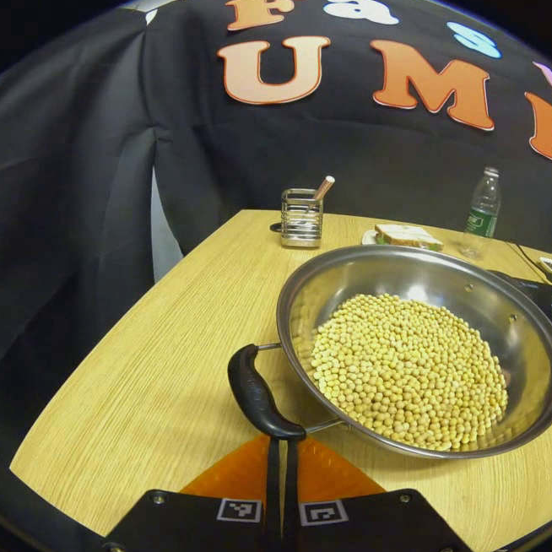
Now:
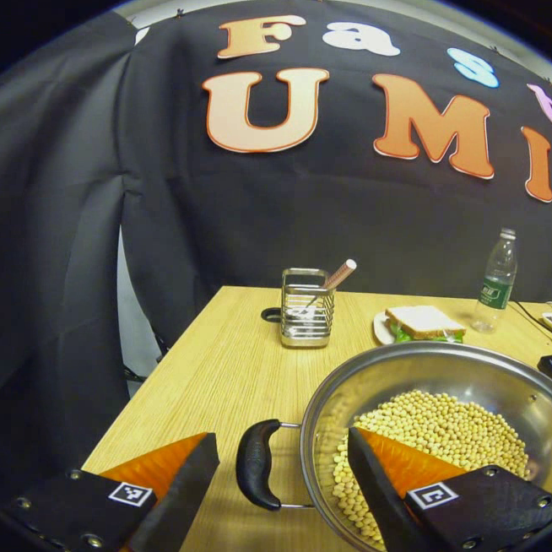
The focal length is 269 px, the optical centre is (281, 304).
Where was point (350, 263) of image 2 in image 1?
[329, 179]
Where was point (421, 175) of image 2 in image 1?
[421, 122]
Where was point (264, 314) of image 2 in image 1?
[272, 227]
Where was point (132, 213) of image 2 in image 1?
[164, 156]
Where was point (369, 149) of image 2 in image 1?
[369, 100]
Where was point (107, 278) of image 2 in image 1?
[142, 209]
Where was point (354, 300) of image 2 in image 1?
[353, 221]
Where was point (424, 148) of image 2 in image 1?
[422, 100]
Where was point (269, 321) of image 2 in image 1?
[275, 231]
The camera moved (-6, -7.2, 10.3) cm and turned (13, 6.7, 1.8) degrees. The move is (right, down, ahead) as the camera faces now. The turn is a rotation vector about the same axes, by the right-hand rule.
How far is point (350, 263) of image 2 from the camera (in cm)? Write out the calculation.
Match in image 1: (329, 179)
Lens distortion: too large to triangulate
Depth ≈ 31.2 cm
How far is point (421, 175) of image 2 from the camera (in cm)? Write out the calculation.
Match in image 1: (421, 122)
Lens distortion: too large to triangulate
Depth ≈ 53.6 cm
